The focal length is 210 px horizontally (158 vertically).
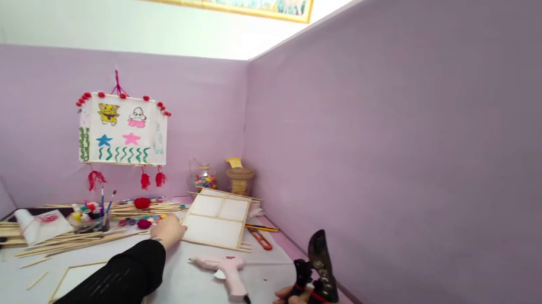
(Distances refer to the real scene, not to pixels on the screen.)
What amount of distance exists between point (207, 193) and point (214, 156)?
0.596 feet

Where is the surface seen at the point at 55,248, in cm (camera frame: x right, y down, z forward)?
(-49.5, 29.6, 34.9)

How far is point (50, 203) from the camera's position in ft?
1.690

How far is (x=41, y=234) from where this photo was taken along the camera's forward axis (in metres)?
0.370

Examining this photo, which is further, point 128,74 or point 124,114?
point 128,74

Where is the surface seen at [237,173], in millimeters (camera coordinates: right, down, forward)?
(-101, 87, 642)

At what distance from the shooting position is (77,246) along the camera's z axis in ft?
1.225

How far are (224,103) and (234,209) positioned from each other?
45.1 centimetres

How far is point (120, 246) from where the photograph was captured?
409 millimetres

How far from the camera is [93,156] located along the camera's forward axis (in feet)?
1.226

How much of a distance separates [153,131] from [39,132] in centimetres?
42.0

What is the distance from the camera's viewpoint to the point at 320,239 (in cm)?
32.0

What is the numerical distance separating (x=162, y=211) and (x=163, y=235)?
261 mm

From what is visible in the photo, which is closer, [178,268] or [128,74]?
[178,268]

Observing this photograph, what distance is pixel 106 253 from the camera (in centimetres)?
37.4

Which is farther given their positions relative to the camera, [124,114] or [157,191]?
[157,191]

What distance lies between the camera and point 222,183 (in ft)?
2.456

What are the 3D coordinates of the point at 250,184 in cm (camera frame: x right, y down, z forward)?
(-6.7, 14.4, 69.4)

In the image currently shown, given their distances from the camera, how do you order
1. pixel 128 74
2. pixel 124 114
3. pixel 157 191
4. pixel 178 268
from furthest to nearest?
pixel 157 191
pixel 128 74
pixel 124 114
pixel 178 268

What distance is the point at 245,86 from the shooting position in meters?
0.728

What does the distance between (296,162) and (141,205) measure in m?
0.510

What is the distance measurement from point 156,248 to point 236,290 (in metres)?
0.169

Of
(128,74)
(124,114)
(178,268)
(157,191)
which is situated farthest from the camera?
(157,191)
